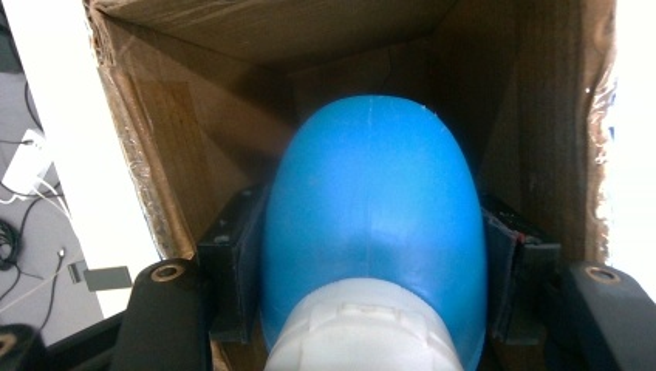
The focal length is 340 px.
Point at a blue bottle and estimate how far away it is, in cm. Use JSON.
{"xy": [375, 211], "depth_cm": 7.3}
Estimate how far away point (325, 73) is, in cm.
22.2
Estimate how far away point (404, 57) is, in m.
0.214
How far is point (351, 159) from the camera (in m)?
0.079
